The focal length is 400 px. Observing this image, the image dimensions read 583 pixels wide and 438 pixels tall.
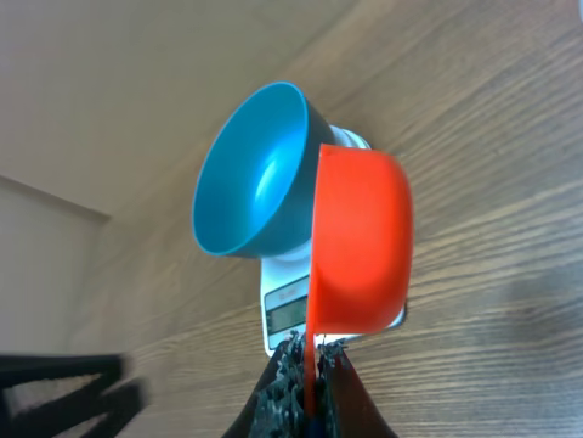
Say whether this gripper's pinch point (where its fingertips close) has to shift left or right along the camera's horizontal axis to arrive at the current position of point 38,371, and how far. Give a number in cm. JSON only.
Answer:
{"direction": "left", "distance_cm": 14.4}

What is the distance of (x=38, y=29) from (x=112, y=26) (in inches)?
4.15

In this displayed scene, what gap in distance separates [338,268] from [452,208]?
0.785 feet

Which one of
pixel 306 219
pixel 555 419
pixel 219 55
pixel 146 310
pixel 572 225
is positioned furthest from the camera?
pixel 146 310

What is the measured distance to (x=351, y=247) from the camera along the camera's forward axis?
0.092 meters

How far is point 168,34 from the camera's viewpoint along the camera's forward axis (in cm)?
57.5

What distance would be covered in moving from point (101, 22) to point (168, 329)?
441 millimetres

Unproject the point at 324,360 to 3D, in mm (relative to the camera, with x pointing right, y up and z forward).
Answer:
(7, -29, 82)

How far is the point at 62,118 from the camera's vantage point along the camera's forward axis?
0.722 meters

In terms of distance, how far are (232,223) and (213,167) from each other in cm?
6.3

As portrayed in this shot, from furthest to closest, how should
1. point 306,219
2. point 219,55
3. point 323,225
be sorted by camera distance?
point 219,55
point 306,219
point 323,225

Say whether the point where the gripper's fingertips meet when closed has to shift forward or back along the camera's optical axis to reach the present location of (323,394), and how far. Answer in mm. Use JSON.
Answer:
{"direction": "back", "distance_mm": 18}

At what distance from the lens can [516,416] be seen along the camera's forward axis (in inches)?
8.66

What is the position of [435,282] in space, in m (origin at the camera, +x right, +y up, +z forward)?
(0.108, -0.048, 0.289)

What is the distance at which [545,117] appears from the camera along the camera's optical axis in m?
0.268

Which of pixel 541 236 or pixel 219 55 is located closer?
pixel 541 236

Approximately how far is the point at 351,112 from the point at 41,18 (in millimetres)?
456

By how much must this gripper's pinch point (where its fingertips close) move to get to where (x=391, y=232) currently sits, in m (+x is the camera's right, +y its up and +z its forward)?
(0.018, 0.031, -0.001)

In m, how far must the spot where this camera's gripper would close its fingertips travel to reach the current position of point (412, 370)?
0.215

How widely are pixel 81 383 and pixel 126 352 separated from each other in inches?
18.31

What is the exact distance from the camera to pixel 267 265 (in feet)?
1.357

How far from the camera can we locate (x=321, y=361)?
8.5cm

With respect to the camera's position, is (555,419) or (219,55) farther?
(219,55)

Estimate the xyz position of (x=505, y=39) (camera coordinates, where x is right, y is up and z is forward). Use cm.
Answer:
(18.0, 15.1, 31.6)

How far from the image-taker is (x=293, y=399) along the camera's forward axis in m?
0.066

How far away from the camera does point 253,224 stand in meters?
0.423
